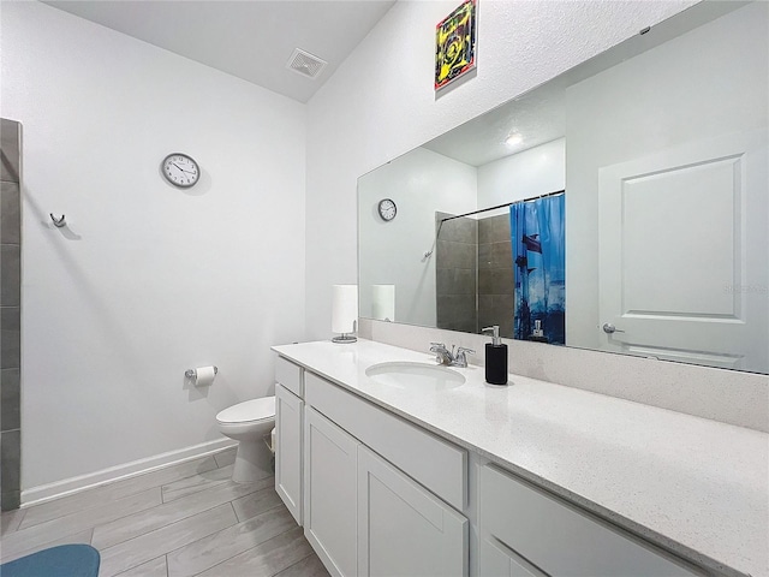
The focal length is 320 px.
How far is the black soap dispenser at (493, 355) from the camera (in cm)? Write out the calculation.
Opposite edges: (494, 325), (497, 385)
Real span ≈ 20.5 cm
Span in the image = sqrt((497 - 494)^2 + (385 - 325)^2) = 60 px
Depth = focal length * real span / span in the image = 320 * 20.5 / 60 = 109.3 cm
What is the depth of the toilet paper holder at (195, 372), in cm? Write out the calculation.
Opposite edges: (184, 373), (218, 370)
Real span ≈ 23.4 cm
Span in the image = sqrt((218 - 184)^2 + (373 - 370)^2) = 34 px
Depth = focal length * real span / span in the image = 320 * 23.4 / 34 = 220.2 cm
